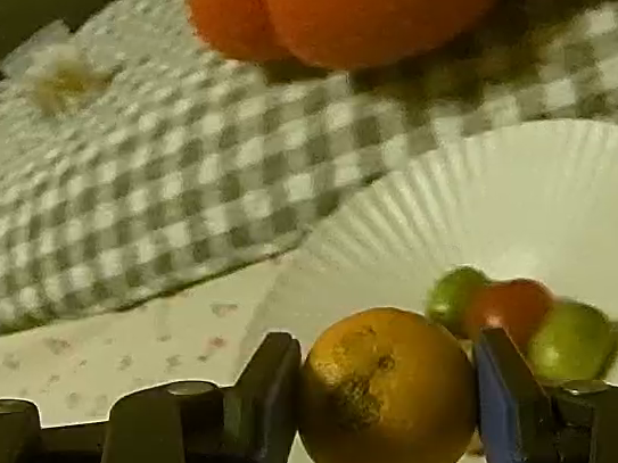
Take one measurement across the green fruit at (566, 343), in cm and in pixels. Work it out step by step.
Physical size ≈ 2.8 cm
Edges: (539, 326), (605, 367)
Apparent size = √((605 - 539)² + (367 - 326)²) = 78 px
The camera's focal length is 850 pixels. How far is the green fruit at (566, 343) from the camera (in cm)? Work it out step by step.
Distance from the camera = focal length · physical size / apparent size = 850 · 2.8 / 78 = 30.5 cm
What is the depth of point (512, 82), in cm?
43.7
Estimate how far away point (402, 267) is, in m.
0.39
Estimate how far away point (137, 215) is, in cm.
53.2
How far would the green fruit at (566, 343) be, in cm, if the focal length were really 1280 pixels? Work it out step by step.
Distance from the camera = focal length · physical size / apparent size = 1280 · 2.8 / 78 = 45.9 cm
